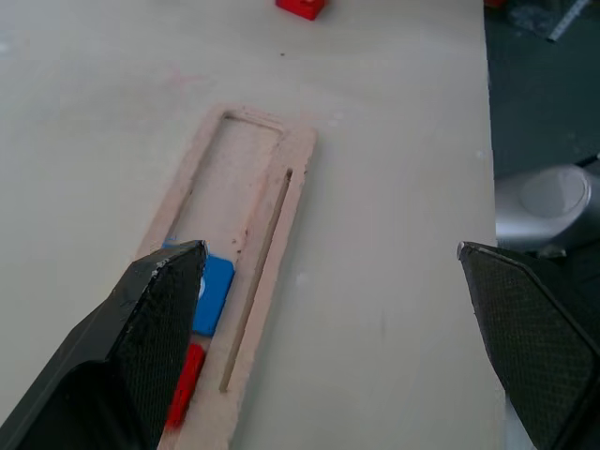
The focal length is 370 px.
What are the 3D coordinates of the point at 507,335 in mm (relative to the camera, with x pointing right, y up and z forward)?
(45, -24, 80)

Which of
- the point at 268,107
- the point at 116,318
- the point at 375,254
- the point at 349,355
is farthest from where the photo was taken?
the point at 268,107

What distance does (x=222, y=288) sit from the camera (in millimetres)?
147

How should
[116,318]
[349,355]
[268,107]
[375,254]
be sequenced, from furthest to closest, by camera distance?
[268,107]
[375,254]
[349,355]
[116,318]

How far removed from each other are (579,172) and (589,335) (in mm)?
350

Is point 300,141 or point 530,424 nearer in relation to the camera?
point 530,424

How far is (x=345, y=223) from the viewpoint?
0.582 ft

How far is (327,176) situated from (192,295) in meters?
0.115

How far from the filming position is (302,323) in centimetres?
15.3

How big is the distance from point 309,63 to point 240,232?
0.122 meters

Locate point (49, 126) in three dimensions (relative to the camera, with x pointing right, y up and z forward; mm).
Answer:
(-122, 49, 178)

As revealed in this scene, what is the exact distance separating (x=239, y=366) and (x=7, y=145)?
147 mm

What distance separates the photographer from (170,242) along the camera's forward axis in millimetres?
160

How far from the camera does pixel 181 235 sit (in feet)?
0.532

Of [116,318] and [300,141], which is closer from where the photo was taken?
[116,318]

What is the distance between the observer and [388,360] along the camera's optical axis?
0.152m

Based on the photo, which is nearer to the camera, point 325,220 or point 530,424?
point 530,424

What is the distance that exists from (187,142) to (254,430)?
0.440 feet

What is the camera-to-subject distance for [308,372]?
146mm

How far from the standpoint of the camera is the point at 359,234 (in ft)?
0.578

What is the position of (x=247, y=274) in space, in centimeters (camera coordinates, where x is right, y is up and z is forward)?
(-2.2, -2.0, 15.5)

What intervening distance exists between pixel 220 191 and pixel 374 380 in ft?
0.350

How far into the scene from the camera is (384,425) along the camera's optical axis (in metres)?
0.141
